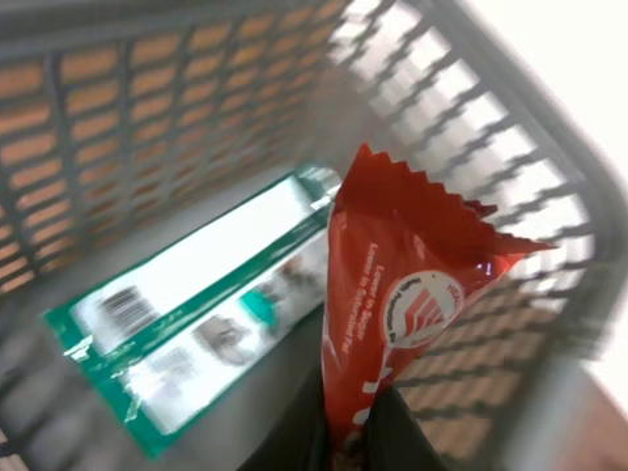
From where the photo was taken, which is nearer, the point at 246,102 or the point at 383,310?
the point at 383,310

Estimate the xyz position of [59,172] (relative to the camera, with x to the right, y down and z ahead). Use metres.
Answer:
(-0.154, -0.039, 0.267)

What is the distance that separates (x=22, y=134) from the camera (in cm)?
22.6

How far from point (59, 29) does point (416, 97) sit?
26.5cm

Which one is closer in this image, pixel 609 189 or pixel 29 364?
pixel 609 189

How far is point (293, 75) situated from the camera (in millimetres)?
362

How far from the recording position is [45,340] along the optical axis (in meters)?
0.338

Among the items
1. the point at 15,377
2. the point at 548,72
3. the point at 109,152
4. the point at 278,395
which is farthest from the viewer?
the point at 548,72

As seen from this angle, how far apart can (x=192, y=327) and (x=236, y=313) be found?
0.041 meters

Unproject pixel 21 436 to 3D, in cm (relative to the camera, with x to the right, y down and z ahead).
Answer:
(-20.5, 14.1, 30.8)

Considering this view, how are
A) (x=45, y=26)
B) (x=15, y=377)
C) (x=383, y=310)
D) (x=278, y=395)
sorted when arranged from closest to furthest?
(x=383, y=310)
(x=45, y=26)
(x=15, y=377)
(x=278, y=395)

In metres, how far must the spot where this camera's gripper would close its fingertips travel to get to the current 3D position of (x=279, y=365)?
0.320

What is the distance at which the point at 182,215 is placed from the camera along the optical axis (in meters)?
0.423

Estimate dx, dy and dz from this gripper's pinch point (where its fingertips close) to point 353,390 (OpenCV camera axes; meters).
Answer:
(0.002, -0.008, -0.025)

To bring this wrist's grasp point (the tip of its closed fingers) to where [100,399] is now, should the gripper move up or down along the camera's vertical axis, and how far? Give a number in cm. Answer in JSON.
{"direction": "down", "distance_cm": 9.3}

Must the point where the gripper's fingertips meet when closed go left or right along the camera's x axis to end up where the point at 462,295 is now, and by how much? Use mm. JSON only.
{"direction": "right", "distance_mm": 21}

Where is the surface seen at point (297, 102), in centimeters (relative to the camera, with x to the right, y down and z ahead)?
(-1.5, -12.7, 40.9)

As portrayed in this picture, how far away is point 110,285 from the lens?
14.59 inches

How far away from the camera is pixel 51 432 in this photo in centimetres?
31.7

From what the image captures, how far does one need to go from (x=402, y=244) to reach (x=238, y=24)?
241mm

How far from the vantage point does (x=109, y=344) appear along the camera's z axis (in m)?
0.352

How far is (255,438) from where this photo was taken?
36.5 centimetres

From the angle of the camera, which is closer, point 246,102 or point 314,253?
point 246,102

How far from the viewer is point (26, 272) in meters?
0.329

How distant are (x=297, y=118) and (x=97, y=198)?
0.208 meters

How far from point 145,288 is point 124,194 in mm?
92

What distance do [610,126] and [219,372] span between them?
457 mm
